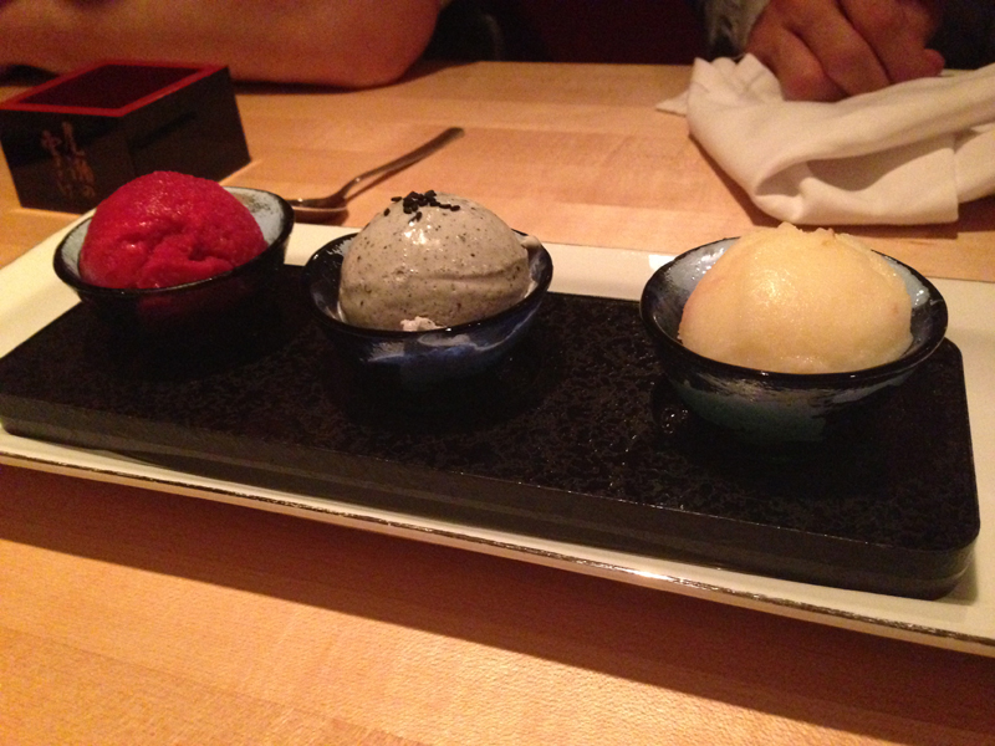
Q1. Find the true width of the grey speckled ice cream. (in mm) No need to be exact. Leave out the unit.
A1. 58

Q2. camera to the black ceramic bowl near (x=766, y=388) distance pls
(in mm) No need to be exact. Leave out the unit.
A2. 300

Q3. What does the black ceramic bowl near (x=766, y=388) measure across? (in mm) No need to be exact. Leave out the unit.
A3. 71

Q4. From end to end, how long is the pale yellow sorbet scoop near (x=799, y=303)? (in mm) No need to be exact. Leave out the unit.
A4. 64

